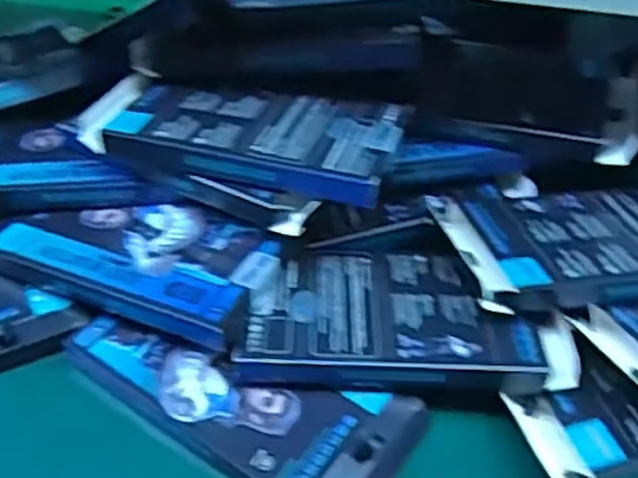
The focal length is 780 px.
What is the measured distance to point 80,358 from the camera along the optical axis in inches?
16.71

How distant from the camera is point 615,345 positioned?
0.422 m

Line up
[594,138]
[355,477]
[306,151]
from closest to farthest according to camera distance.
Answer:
[355,477], [306,151], [594,138]

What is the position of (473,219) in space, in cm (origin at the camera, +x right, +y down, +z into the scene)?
(9.2, -1.2, 46.9)

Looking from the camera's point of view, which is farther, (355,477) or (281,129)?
(281,129)

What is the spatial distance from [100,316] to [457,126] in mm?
246

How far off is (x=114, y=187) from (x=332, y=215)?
0.136 m

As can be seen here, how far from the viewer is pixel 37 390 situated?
41.4cm

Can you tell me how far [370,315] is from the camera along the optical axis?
428 millimetres

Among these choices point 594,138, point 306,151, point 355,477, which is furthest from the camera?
point 594,138

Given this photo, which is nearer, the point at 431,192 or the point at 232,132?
the point at 232,132

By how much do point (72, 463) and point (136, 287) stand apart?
9.5 centimetres

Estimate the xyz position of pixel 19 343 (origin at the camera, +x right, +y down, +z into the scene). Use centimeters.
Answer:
(-16.4, 5.7, 42.9)

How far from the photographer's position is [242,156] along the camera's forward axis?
43.0 cm

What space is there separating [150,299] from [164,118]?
108 millimetres

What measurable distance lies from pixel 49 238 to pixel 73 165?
0.049 m

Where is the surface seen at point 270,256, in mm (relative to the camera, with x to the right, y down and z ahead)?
(-27, 10, 436)

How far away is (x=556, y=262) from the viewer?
0.432 meters

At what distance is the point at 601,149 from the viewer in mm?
474

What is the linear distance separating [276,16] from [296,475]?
0.941 ft

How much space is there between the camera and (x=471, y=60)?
21.69 inches

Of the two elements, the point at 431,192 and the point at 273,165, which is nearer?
the point at 273,165

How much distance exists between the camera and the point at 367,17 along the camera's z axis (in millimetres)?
507
